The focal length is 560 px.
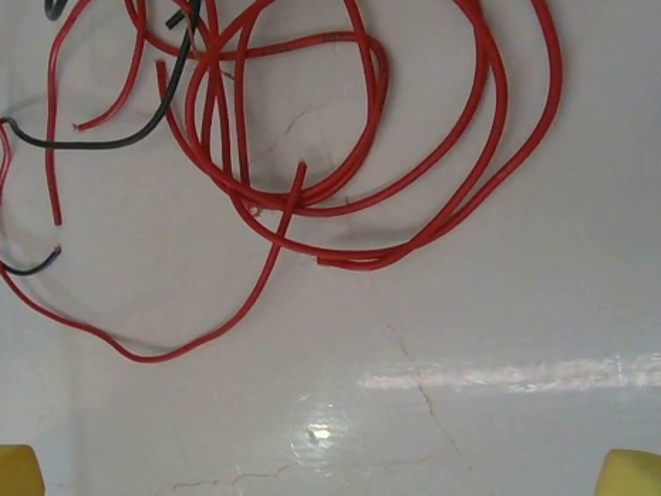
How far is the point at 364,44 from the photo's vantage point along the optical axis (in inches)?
6.98

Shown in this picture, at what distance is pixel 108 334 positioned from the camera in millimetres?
292

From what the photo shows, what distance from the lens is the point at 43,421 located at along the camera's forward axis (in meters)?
0.353

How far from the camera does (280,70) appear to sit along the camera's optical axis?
200 mm

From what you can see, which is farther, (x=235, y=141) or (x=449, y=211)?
(x=235, y=141)

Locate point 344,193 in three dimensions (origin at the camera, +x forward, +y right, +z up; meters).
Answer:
(0.199, 0.005, 0.019)

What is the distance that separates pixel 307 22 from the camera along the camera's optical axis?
191mm

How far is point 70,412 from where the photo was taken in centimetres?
33.2

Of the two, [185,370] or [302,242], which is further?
[185,370]

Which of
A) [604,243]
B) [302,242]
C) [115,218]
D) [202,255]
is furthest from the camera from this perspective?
[115,218]

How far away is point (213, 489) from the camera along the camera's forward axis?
27.9 cm

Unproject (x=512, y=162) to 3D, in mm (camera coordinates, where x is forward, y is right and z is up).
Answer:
(164, 52, 25)

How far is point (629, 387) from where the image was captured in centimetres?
16.6

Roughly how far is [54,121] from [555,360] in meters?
0.246

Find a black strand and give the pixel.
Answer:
[87, 142]

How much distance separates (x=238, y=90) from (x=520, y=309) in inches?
4.86

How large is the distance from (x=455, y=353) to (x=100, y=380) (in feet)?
0.693

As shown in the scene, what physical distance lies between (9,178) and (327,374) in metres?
0.214
